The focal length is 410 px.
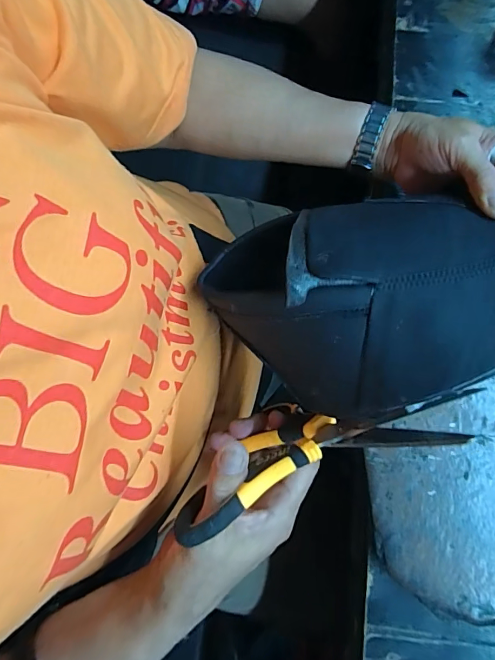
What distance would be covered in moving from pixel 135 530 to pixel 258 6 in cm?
68.1

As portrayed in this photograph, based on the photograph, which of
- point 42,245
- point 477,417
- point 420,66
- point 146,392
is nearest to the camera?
point 42,245

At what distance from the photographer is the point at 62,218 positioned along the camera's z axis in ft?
0.656

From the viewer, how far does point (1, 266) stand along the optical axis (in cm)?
18.5

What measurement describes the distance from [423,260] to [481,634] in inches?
11.30

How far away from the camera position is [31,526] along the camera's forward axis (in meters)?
0.216

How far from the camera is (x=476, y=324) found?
196 mm

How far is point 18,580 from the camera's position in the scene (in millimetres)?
220

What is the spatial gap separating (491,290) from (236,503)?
18.1 centimetres

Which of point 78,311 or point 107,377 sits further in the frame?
point 107,377

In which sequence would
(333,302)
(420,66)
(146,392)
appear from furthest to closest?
(420,66), (146,392), (333,302)

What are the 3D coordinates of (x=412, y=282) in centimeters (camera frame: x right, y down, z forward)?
(9.1, -2.8, 21.0)

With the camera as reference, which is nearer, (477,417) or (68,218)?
(68,218)

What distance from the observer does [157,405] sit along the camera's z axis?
27.5 cm

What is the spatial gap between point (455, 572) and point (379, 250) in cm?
24.1

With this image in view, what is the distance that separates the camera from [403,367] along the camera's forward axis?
20.7 centimetres

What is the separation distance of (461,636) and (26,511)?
31.1 centimetres

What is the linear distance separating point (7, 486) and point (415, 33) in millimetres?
477

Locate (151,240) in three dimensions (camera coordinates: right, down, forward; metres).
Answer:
(-0.053, -0.057, 0.242)

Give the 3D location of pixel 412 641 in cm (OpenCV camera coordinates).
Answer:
(12.5, 21.7, 33.1)

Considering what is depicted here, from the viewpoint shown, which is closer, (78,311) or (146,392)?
(78,311)

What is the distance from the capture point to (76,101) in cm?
22.4

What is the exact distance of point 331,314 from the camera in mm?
222
